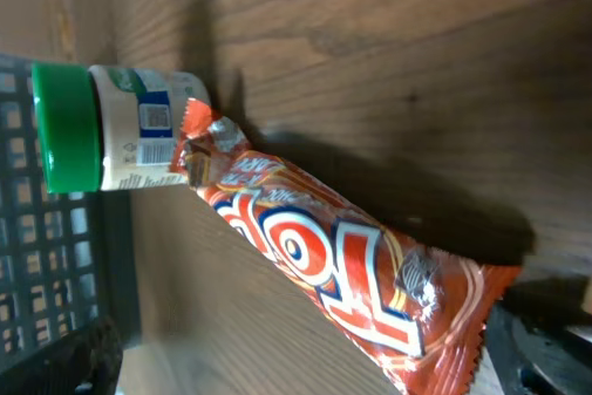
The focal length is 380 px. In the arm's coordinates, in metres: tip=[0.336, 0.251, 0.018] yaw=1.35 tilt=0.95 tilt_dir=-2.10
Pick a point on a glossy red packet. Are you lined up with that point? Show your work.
Glossy red packet: at (405, 295)
Where the gripper would land if lowered vertically: (346, 323)
Error right in the picture ≈ 0.015 m
Error up in the picture ≈ 0.014 m
Picture right, in the arm's axes = (cos(yaw), sin(yaw)) = (cos(1.35), sin(1.35)) = (0.219, 0.976)
Picture up, in the arm's axes = (-sin(yaw), cos(yaw)) = (-0.976, 0.219)
Move = error right × picture right + error up × picture up = 0.015 × (0.219, 0.976) + 0.014 × (-0.976, 0.219) = (-0.010, 0.018) m
Target = tip + move = (0.336, 0.251) + (-0.010, 0.018) = (0.326, 0.269) m
Distance to move = √((-0.010)² + 0.018²) = 0.021 m
Lined up (within 0.02 m)? 0.021 ≥ 0.02, so no
